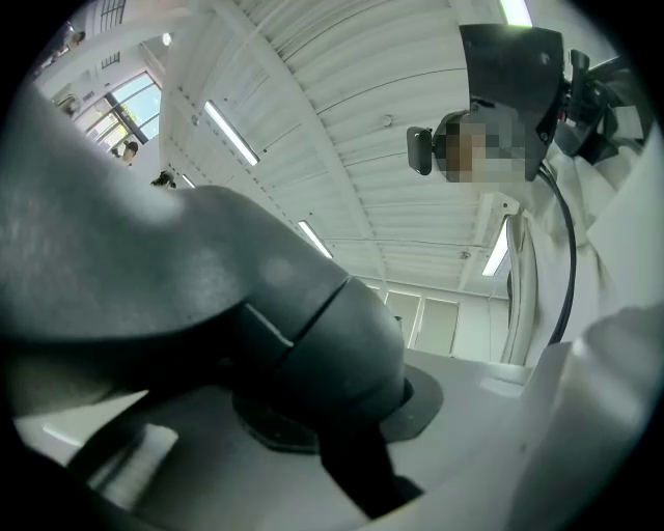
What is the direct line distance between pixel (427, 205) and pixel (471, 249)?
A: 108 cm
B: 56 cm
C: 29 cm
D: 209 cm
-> A
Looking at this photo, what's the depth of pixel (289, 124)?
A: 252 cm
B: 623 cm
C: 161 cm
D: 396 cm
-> C
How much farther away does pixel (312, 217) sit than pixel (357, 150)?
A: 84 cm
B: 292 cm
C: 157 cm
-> C
